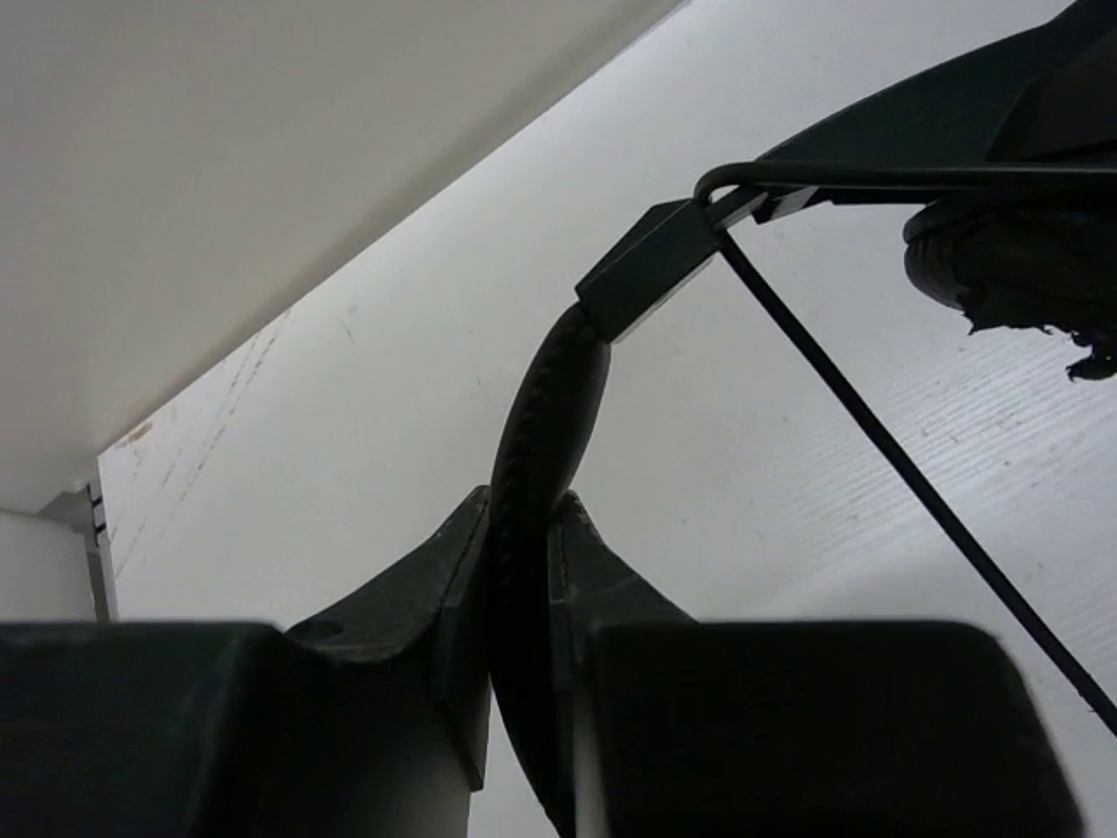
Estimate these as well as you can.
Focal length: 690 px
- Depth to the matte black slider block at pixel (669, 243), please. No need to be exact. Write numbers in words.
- Five inches.
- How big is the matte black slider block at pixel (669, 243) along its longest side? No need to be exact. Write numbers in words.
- One inch.
